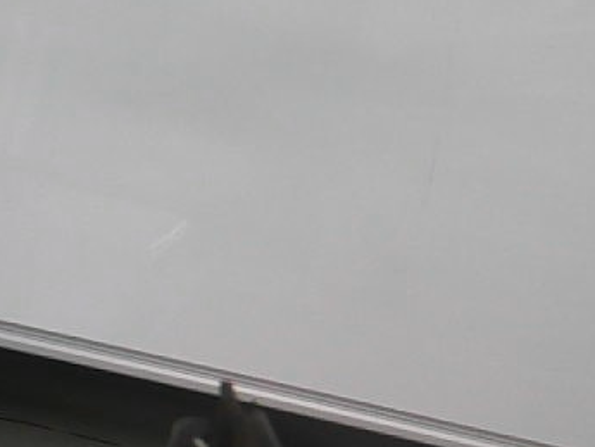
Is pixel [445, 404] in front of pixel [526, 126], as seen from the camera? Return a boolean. false
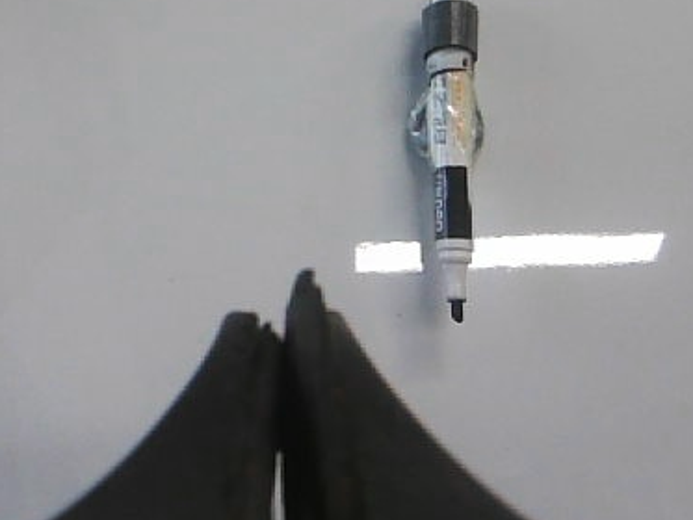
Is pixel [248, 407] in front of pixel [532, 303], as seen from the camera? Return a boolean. true
